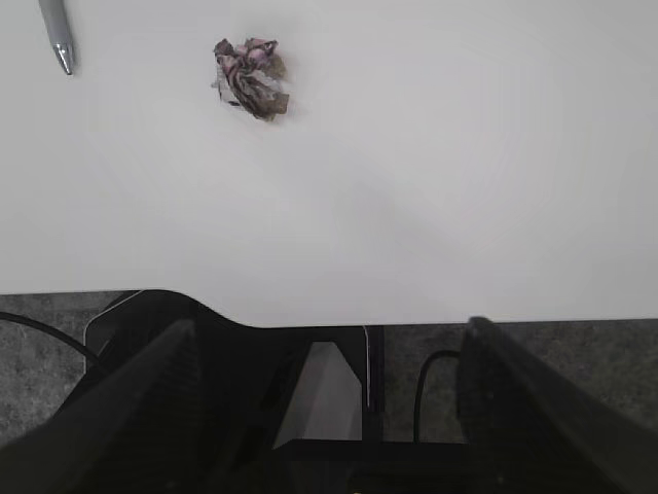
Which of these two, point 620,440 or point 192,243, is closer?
point 620,440

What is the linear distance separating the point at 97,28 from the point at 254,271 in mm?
167

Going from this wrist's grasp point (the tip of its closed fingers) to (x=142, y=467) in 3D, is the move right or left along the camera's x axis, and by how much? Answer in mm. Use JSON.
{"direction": "left", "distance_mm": 30}

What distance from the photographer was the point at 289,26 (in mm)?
282

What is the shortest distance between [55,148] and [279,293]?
15.8 cm

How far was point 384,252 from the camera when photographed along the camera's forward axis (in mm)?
283

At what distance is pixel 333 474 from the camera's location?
0.884ft

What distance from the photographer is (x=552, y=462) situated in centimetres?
7.4

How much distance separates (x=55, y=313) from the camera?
3.494ft

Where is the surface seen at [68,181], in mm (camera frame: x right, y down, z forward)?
(-155, -27, 300)

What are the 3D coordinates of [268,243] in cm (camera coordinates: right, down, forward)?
(-3.6, 0.9, 28.9)

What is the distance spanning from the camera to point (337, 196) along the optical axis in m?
0.284

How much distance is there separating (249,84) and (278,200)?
65 mm

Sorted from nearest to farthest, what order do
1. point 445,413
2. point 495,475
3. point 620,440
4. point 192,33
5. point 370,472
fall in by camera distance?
point 620,440
point 495,475
point 370,472
point 192,33
point 445,413

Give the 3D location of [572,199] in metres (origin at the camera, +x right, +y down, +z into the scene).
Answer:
(0.129, -0.015, 0.271)

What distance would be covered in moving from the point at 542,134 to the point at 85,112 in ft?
0.845

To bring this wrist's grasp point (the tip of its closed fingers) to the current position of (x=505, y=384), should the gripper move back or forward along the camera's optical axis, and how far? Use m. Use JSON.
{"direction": "back", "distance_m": 0.030}

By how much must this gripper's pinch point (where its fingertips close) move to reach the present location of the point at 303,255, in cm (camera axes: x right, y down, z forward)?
(-1.4, -0.9, 16.6)

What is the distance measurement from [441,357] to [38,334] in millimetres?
886

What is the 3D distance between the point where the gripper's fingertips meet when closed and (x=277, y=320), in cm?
17.5

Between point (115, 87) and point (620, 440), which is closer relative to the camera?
point (620, 440)

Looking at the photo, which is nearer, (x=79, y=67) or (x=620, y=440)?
(x=620, y=440)

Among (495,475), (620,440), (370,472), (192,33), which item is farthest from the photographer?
(192,33)

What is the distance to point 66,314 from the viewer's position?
106.1 centimetres

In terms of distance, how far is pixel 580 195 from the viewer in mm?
271

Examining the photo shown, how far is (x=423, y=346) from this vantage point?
3.544 feet

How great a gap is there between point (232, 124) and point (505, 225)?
0.532 ft
